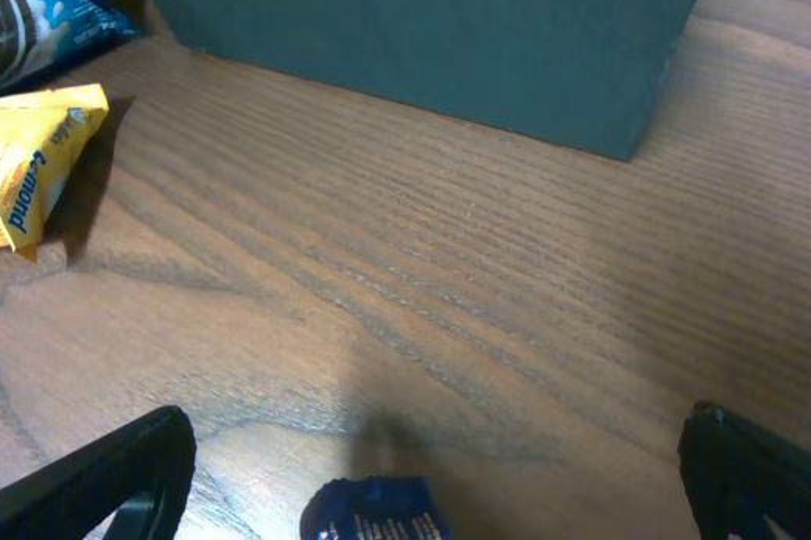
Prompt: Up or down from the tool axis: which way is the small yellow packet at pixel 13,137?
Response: Up

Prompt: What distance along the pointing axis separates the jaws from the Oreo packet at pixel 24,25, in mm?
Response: 150 mm

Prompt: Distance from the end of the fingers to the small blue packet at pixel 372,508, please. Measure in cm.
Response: 3.6 cm

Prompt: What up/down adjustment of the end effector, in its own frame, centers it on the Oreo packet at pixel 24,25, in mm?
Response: 73 mm up

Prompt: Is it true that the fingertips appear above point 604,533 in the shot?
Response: Yes

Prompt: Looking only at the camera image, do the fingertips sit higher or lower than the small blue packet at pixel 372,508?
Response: Higher

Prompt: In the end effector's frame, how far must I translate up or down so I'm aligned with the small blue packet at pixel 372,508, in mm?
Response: 31 mm down

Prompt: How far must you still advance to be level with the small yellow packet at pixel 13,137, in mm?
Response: 104 mm

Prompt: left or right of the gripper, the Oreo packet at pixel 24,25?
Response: Left

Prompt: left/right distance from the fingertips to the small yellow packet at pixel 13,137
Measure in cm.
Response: 14.8 cm left

